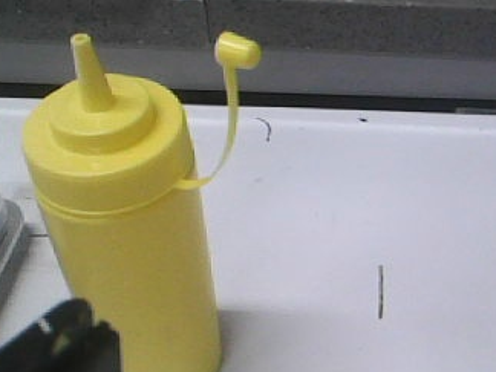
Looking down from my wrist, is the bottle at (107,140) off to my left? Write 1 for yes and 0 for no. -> 1
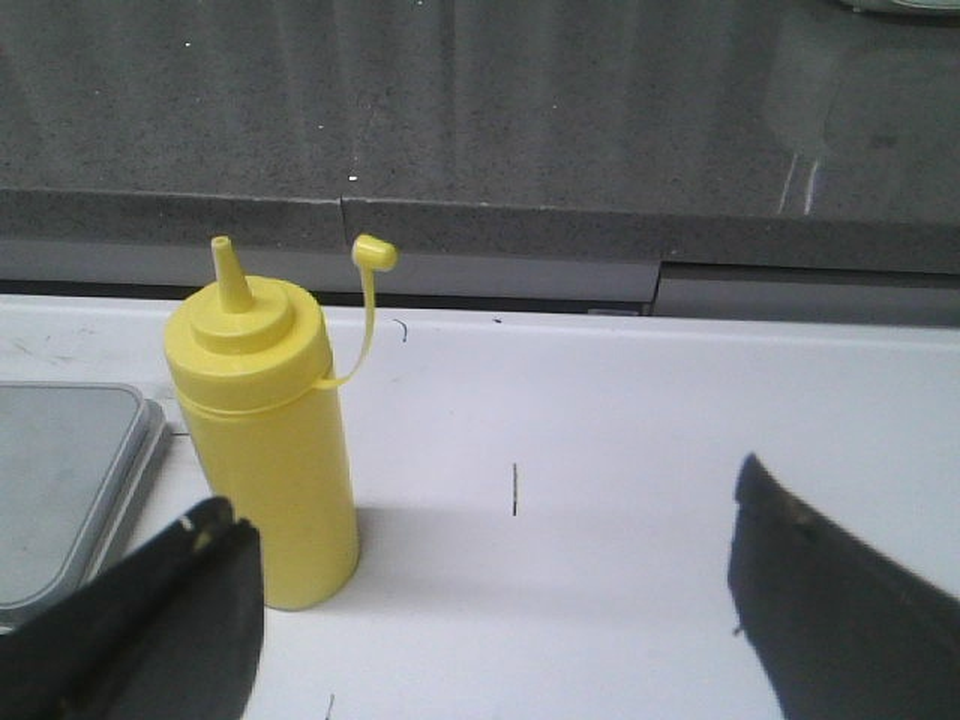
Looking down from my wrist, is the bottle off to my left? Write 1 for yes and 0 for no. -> 1
